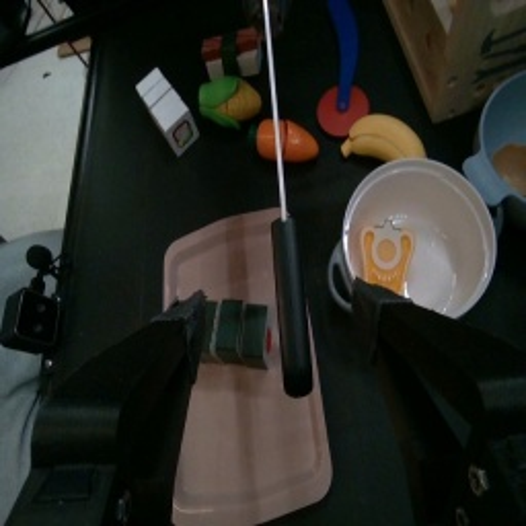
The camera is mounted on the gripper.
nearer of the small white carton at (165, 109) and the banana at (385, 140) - the banana
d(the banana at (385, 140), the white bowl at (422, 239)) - 9.1 cm
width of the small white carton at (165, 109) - 4.2 cm
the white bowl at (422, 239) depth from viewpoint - 30.4 cm
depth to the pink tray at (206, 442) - 31.0 cm
